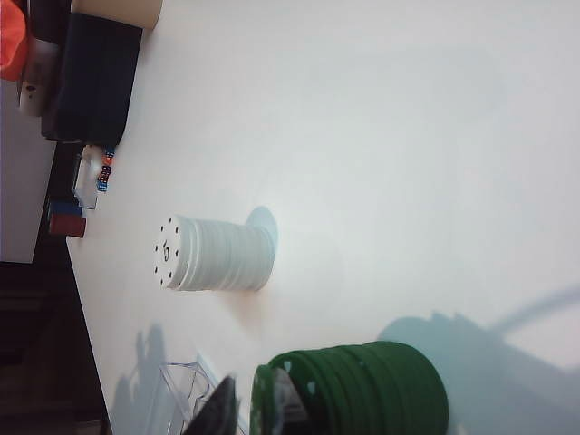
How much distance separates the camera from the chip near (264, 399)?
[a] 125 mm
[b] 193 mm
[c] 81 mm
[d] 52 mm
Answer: a
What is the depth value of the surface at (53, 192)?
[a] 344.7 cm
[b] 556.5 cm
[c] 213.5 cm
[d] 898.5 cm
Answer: c
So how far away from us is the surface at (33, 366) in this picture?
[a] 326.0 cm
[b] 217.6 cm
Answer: a
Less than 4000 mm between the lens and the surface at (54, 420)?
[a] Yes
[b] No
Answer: a
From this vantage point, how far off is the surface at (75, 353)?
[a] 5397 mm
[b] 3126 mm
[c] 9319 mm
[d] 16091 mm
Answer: b
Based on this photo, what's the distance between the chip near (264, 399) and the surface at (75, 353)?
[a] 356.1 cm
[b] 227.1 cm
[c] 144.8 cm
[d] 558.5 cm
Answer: a
